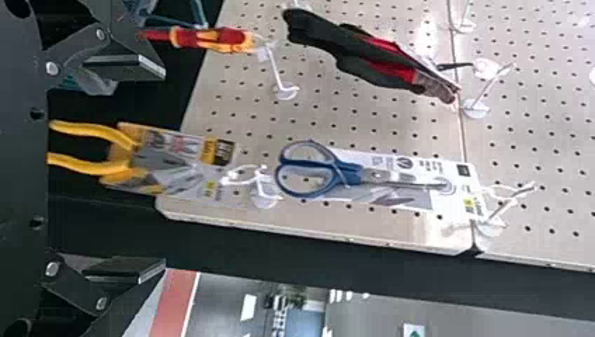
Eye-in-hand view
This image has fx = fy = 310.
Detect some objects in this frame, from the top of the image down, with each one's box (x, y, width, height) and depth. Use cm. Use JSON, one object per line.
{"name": "metal pegboard", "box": [455, 0, 140, 271], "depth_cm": 43.9}
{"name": "metal pegboard", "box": [159, 0, 313, 254], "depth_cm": 45.1}
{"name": "white plastic hook", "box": [448, 0, 29, 34], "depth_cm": 51.9}
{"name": "black red tool", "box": [283, 8, 177, 96], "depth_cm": 32.9}
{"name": "white plastic hook", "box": [254, 34, 46, 66], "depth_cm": 45.2}
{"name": "white plastic hook", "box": [462, 59, 53, 60], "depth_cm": 44.6}
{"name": "yellow-handled pliers", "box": [46, 121, 141, 63], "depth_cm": 31.2}
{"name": "blue scissors", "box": [275, 140, 173, 58], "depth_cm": 31.2}
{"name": "white plastic hook", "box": [219, 164, 63, 45], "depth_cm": 38.6}
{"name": "white plastic hook", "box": [477, 181, 59, 56], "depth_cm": 37.9}

